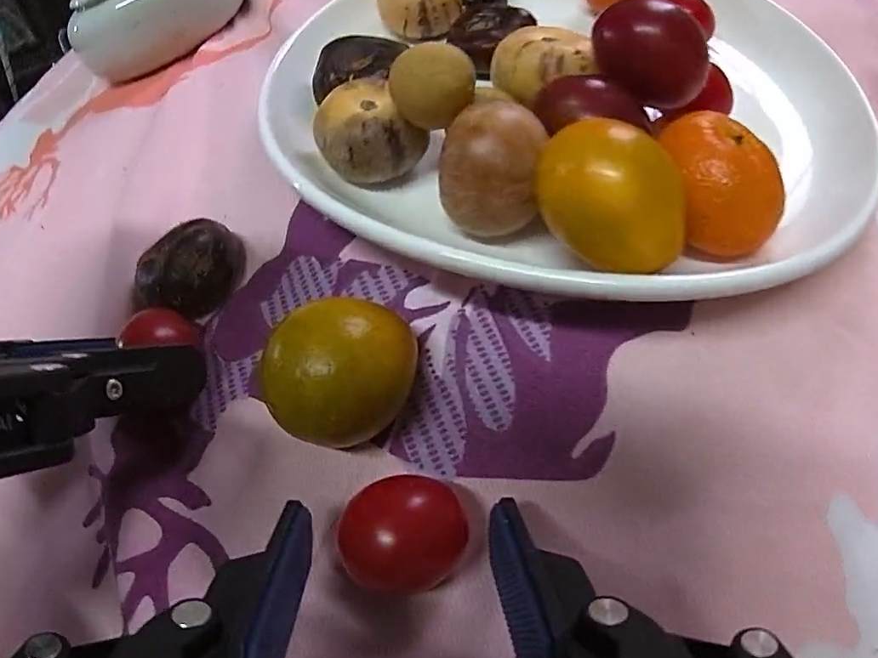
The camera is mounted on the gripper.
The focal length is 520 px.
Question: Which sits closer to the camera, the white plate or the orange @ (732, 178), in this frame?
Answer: The orange.

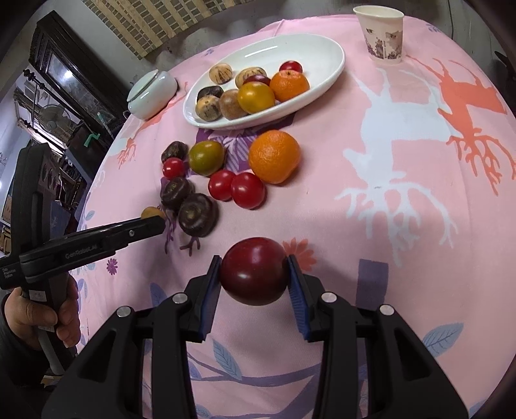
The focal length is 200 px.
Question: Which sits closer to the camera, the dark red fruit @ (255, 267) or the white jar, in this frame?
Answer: The dark red fruit.

